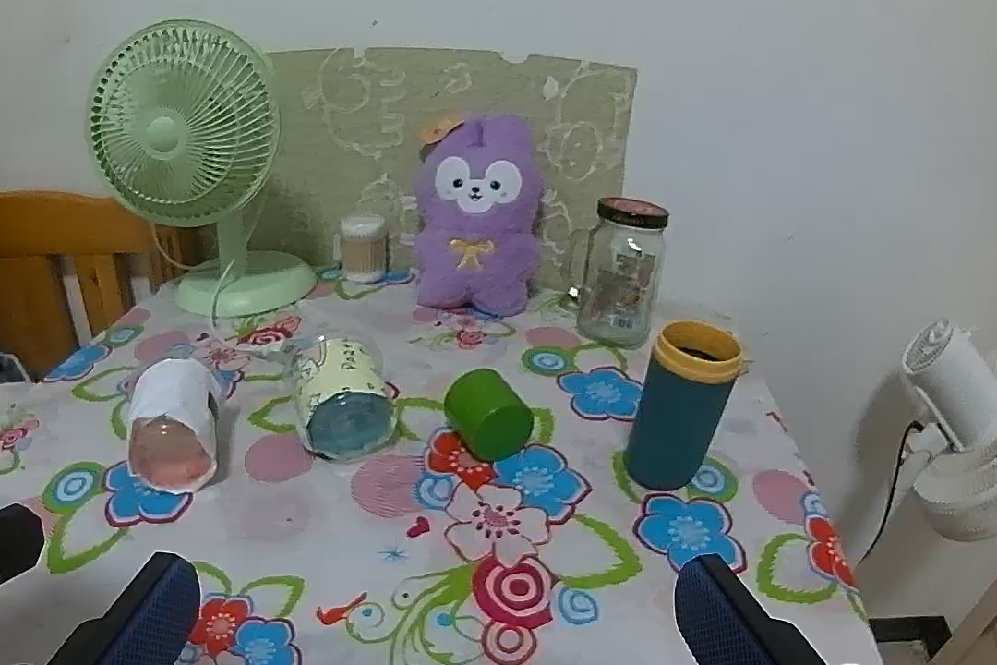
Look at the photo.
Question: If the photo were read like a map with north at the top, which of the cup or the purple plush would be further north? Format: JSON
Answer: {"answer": "the purple plush"}

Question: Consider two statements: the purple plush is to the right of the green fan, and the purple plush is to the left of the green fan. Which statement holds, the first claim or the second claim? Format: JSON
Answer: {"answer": "the first claim"}

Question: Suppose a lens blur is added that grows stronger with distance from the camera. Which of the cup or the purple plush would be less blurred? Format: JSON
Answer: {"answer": "the cup"}

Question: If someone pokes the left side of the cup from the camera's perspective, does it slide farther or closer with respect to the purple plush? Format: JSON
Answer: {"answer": "farther"}

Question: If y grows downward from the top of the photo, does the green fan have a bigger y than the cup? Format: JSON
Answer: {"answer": "no"}

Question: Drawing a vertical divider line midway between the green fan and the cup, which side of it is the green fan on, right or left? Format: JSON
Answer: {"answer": "left"}

